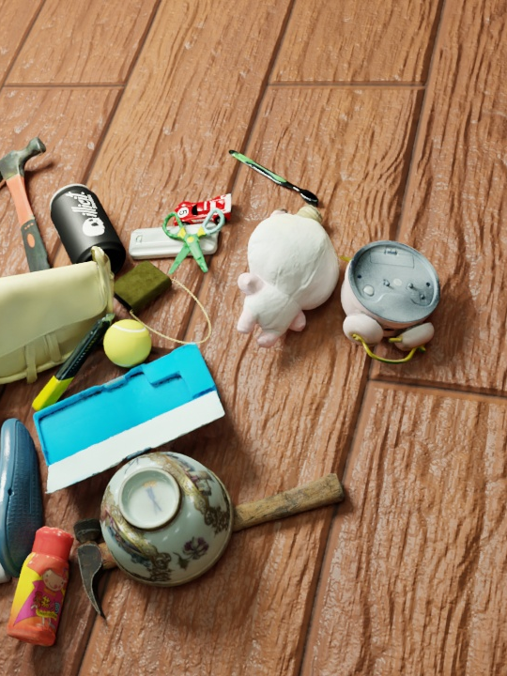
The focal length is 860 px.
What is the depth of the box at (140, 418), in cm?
111.4
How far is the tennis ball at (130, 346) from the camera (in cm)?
117.9
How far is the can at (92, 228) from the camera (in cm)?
129.3
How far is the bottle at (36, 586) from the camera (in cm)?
103.7
